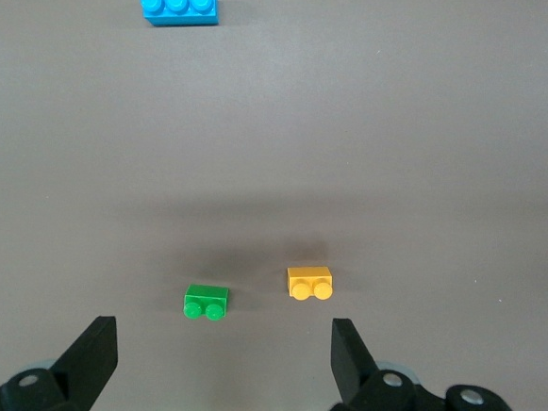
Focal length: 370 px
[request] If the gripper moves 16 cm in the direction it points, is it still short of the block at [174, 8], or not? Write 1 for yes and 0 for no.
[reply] 1
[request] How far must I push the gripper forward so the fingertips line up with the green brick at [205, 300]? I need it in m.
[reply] Estimated 0.36 m.
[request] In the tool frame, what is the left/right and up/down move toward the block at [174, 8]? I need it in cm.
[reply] You'd move 8 cm to the left and 26 cm up.
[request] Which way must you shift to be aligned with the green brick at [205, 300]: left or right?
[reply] Left, as far as I can tell.
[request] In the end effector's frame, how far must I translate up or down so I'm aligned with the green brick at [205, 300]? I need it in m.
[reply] It's 0.13 m down in the gripper's frame.
